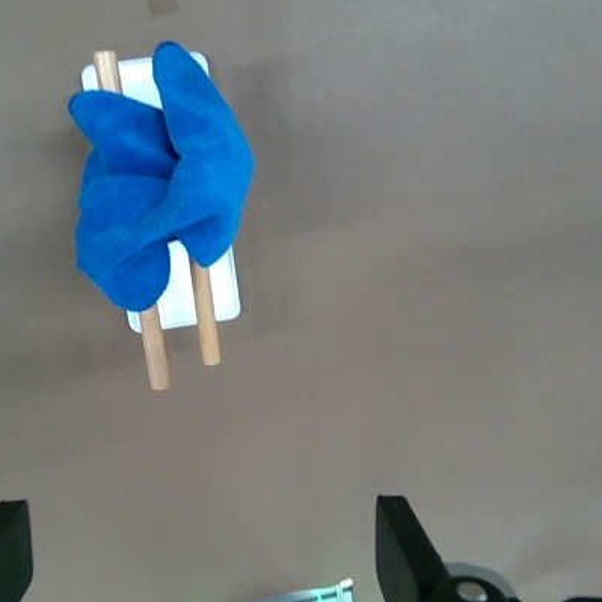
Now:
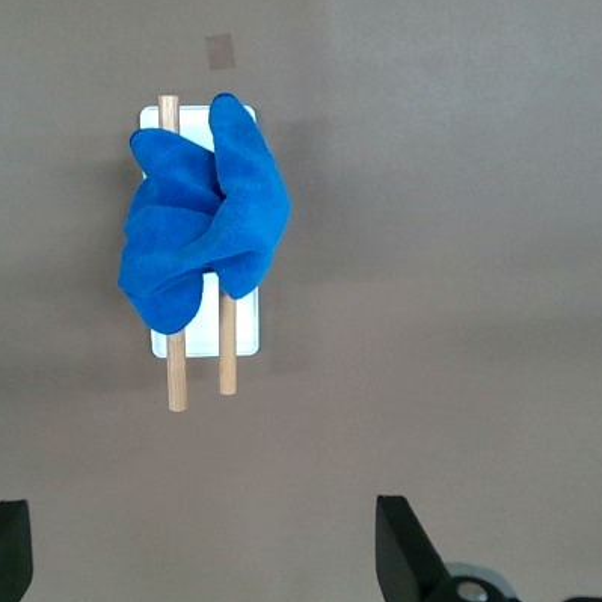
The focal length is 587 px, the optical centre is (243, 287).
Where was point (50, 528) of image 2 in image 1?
[51, 516]
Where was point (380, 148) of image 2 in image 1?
[346, 84]
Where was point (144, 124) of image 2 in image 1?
[86, 86]
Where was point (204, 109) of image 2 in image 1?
[146, 62]
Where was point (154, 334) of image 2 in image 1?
[127, 310]
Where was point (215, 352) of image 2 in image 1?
[193, 321]
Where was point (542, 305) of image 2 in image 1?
[529, 232]
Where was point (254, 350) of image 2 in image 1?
[235, 313]
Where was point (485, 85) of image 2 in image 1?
[451, 1]
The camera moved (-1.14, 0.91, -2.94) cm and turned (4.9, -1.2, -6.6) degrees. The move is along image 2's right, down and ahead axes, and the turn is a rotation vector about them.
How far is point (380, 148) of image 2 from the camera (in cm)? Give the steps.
Match in image 1: (346, 84)
Lens distortion: small
Without the rotation = (346, 84) rotated by (-4.9, 1.2, 6.6) degrees = (375, 151)
Parallax in x = 375 - 380 = -5 px, too small to triangulate
Depth by eye ≈ 55.4 cm
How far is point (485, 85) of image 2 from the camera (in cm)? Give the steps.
Match in image 1: (451, 1)
Lens distortion: small
Without the rotation = (451, 1) rotated by (-4.9, 1.2, 6.6) degrees = (485, 84)
Parallax in y = 84 - 85 = -1 px, too small to triangulate
Depth by eye ≈ 54.6 cm
